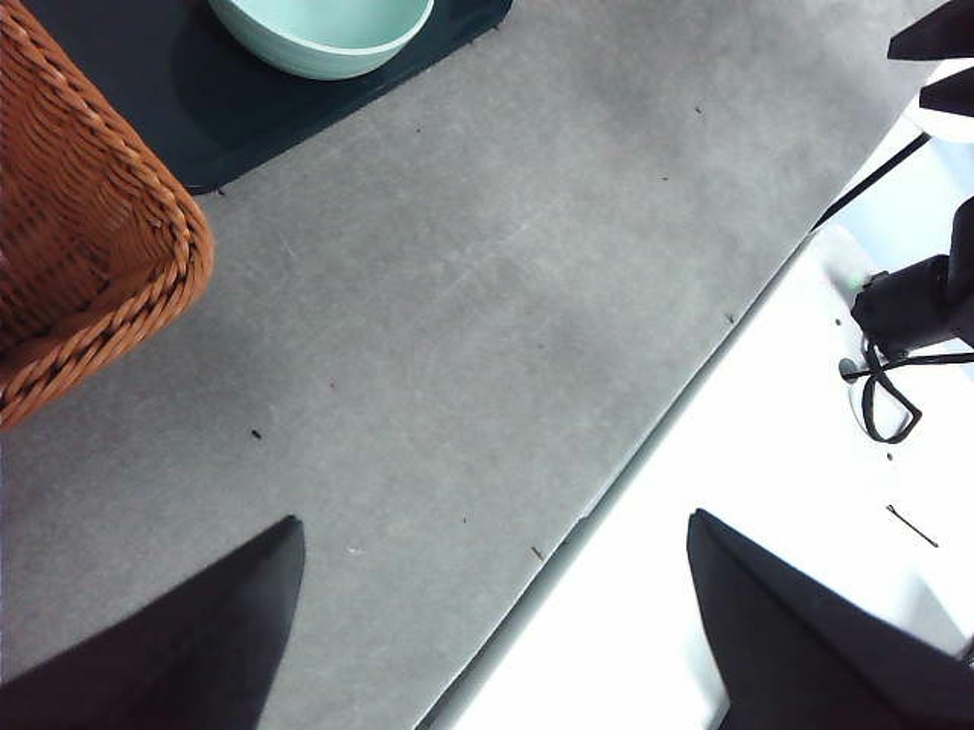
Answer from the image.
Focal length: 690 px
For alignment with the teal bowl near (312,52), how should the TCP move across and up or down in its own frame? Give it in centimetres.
Shift 9.2 centimetres to the left and 9.6 centimetres up.
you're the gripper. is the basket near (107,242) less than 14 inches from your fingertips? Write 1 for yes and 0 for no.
1
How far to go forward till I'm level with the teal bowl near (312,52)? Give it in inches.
10.6 inches along the approach axis.
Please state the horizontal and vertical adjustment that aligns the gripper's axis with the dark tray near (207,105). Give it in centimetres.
Aligning the claw with the dark tray near (207,105) in the tool frame takes 14.8 centimetres to the left and 7.1 centimetres up.
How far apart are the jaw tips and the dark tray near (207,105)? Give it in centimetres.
I'd put it at 31.5 centimetres.
